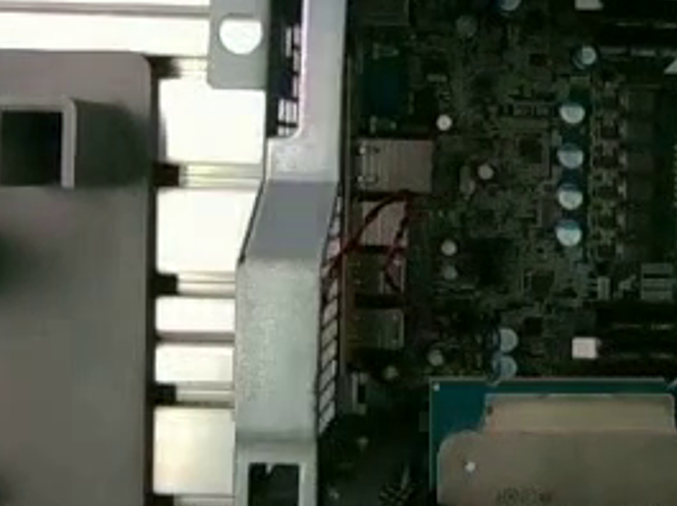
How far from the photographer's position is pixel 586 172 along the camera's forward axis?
33.9cm

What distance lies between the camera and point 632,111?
1.091ft

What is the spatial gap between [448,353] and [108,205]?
0.134m

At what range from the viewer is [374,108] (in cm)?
34.0

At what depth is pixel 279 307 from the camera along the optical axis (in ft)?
0.675

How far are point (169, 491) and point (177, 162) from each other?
0.119m

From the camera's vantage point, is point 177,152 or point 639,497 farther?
point 177,152

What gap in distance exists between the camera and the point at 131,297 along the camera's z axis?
38.6cm

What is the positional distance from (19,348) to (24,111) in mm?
93

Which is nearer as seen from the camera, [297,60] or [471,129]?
[297,60]

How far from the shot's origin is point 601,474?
151 mm

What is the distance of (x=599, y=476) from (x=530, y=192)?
0.202 metres

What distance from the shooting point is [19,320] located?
392 millimetres

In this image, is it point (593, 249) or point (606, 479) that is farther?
point (593, 249)

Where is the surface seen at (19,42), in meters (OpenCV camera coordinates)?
(-0.116, -0.078, 0.390)

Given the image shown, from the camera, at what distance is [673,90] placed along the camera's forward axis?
1.089ft

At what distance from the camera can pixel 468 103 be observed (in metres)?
0.345

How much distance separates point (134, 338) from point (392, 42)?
142 millimetres

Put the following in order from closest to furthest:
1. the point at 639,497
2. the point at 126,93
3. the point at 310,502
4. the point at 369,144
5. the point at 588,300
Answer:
the point at 639,497, the point at 310,502, the point at 369,144, the point at 588,300, the point at 126,93

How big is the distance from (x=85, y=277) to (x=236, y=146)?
71mm

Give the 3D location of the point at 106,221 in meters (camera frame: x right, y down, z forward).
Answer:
(-0.082, -0.013, 0.385)

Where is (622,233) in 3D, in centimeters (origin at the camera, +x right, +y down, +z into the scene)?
(9.6, -0.6, 33.8)

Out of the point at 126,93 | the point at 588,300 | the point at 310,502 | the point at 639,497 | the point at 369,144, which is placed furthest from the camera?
the point at 126,93
